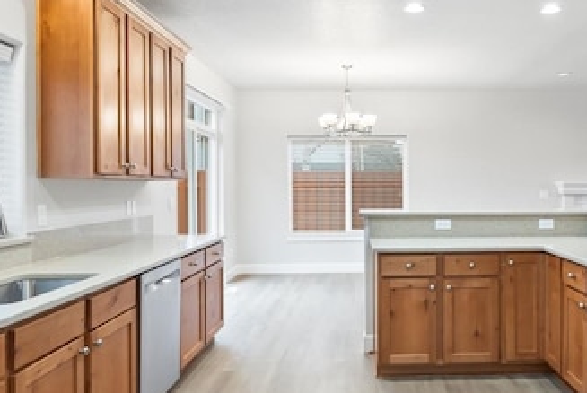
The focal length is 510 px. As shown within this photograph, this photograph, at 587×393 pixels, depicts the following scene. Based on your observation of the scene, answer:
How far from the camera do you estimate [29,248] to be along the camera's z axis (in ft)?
10.1

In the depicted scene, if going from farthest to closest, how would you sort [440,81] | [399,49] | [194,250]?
[440,81], [399,49], [194,250]

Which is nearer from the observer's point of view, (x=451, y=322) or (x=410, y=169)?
(x=451, y=322)

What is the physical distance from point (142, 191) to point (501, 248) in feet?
9.64

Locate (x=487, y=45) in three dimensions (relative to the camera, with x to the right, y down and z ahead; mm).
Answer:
(2012, -1566, 4968)

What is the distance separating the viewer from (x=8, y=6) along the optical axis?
290 cm

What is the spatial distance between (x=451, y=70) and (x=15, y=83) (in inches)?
185

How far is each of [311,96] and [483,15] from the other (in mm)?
3780

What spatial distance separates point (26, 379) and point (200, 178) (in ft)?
15.5

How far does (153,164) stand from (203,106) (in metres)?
2.84

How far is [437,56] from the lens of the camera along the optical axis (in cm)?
547

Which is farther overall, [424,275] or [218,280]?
[218,280]

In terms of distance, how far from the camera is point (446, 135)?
7426 mm

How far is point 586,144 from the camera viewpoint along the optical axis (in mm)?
7126

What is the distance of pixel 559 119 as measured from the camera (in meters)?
7.18

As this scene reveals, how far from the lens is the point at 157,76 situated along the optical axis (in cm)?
388

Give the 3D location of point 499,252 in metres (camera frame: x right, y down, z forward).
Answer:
(1.40, 0.38, 3.25)

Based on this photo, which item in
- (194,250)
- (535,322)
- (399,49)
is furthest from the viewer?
(399,49)

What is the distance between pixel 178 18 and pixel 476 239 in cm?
309

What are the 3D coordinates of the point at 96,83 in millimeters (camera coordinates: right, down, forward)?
(-1045, -628, 3076)

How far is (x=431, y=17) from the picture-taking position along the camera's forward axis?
418 cm

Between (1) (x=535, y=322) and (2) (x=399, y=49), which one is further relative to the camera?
(2) (x=399, y=49)

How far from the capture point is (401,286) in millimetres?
3377
